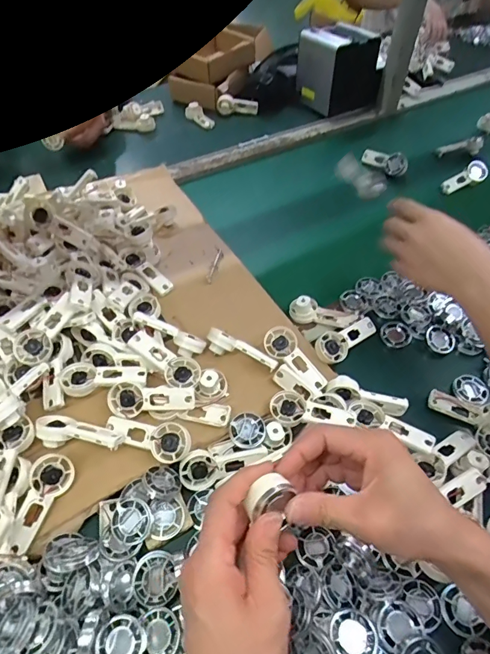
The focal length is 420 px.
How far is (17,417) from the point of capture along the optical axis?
1.410ft

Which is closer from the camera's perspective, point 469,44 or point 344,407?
point 344,407

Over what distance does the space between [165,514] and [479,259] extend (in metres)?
0.41

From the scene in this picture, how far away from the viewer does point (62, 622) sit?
0.34 meters

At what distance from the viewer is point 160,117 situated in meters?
0.96

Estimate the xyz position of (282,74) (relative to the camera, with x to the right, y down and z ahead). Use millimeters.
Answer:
(87, -583, 982)

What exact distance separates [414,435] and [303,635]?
222 mm

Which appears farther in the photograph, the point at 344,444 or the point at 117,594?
the point at 117,594

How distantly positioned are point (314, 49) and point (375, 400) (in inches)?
29.71

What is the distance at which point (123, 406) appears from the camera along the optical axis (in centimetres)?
46.5

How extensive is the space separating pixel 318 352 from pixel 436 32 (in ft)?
3.27

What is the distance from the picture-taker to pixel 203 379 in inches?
18.93

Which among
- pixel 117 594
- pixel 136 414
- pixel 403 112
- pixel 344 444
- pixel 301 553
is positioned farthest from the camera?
pixel 403 112

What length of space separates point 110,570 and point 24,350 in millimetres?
253

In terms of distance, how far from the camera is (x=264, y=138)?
888mm

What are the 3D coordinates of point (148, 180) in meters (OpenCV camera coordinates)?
(-0.173, -0.264, 0.765)

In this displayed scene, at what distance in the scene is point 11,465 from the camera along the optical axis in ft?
1.34

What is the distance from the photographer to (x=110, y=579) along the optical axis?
36.6 cm

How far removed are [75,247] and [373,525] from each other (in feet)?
1.61

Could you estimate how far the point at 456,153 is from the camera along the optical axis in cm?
85.8

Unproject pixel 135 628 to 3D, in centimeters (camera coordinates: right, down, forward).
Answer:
(-9.1, 24.9, 35.0)

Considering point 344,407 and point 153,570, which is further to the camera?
point 344,407

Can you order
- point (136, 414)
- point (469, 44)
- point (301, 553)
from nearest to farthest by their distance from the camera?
1. point (301, 553)
2. point (136, 414)
3. point (469, 44)
